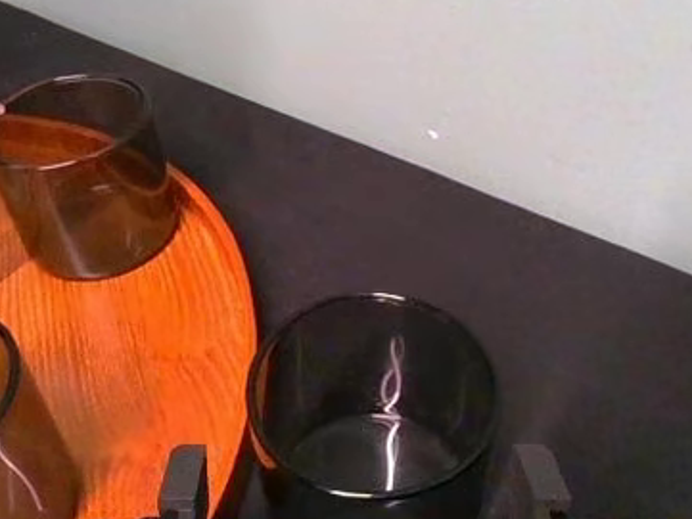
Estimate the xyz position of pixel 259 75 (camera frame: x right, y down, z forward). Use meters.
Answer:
(-0.048, -0.103, 0.419)

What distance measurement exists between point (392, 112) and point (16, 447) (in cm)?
24.0

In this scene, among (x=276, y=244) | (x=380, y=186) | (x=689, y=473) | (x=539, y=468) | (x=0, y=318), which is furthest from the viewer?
(x=380, y=186)

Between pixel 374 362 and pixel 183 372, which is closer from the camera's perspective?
pixel 374 362

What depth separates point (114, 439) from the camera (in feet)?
0.829

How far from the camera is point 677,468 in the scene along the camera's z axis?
243 mm

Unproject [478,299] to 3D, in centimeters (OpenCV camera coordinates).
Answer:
(5.3, 1.6, 30.3)

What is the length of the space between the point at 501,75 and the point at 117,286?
0.184 m

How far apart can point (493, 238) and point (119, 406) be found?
0.170 m

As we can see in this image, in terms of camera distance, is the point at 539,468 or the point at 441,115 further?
the point at 441,115

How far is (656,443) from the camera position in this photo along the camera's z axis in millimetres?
250

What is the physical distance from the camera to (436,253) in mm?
325

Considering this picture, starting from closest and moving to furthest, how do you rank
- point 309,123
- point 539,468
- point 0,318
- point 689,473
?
point 539,468 → point 689,473 → point 0,318 → point 309,123

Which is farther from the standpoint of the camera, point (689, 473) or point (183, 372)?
point (183, 372)

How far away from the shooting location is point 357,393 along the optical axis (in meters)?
0.253

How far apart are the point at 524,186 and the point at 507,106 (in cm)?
4.0

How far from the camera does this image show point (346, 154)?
386 millimetres

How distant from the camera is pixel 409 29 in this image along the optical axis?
340 millimetres

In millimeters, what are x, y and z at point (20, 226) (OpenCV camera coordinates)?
(-132, -13, 302)

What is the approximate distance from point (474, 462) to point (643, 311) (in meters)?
0.135

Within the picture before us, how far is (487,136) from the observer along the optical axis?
0.347 m

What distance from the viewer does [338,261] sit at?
0.324 m

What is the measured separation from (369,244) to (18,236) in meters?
0.148
